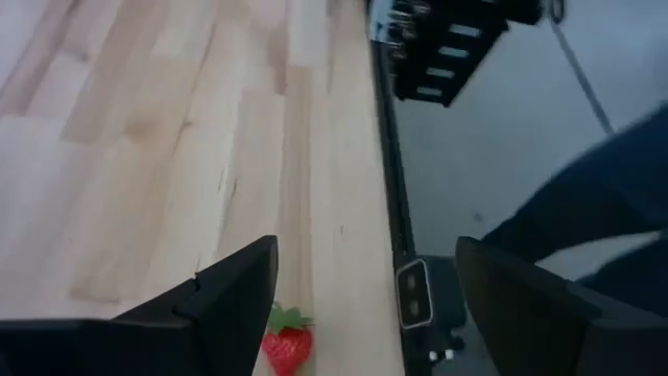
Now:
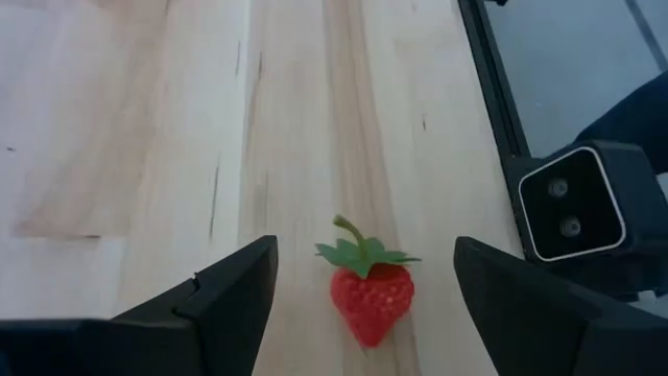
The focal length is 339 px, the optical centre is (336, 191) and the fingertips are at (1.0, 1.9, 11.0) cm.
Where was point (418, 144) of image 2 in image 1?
[336, 244]
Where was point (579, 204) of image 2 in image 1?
[418, 294]
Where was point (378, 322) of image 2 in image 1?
[286, 363]
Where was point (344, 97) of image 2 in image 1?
[290, 210]
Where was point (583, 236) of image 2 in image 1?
[418, 314]
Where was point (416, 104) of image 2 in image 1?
[339, 217]
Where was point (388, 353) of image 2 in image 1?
out of view
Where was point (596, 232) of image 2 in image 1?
[422, 312]
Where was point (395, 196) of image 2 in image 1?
[315, 279]
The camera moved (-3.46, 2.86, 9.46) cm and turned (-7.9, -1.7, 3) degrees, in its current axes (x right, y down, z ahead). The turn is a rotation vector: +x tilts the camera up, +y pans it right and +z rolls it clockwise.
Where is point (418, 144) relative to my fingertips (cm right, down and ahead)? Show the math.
Match in image 1: (336, 244)
Lens distortion: small
Corrected for the turn = (336, 244) rotated by (7.9, 1.7, -3) degrees = (348, 197)
Shift in x = 348 - 418 = -70 px
Pixels from centre = 348 - 336 = 12 px
Depth = (focal length × move right - pixels from centre × move ahead) / shift = (339 × (-3.46) - 12 × 9.46) / (-70) = (-1172.94 - 113.52) / (-70) = -1286.46 / (-70) = 18.4 cm
Right of the camera = (x - centre x) × depth / focal length = (418 - 336) × 18.4 / 339 = 4.5 cm
Down from the camera = (y - centre y) × depth / focal length = (144 - 191) × 18.4 / 339 = -2.6 cm
From the fingertips = (right, down, depth) - fingertips = (4.5, -2.6, 18.4) - (1.0, 1.9, 11.0) = (3.5, -4.5, 7.4) cm
If I closed now, would that point be between the fingertips? no
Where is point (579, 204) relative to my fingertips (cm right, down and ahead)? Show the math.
Match in image 1: (418, 294)
Lens distortion: small
Corrected for the turn = (418, 294) rotated by (7.9, 1.7, -3) degrees = (430, 241)
Shift in x = 430 - 579 = -149 px
Pixels from centre = 430 - 336 = 94 px
Depth = (focal length × move right - pixels from centre × move ahead) / shift = (339 × (-3.46) - 94 × 9.46) / (-149) = (-1172.94 - 889.24) / (-149) = -2062.18 / (-149) = 13.8 cm
Right of the camera = (x - centre x) × depth / focal length = (579 - 336) × 13.8 / 339 = 9.9 cm
Down from the camera = (y - centre y) × depth / focal length = (204 - 191) × 13.8 / 339 = 0.5 cm
From the fingertips = (right, down, depth) - fingertips = (9.9, 0.5, 13.8) - (1.0, 1.9, 11.0) = (8.9, -1.4, 2.8) cm
If I closed now, would that point be between the fingertips? no
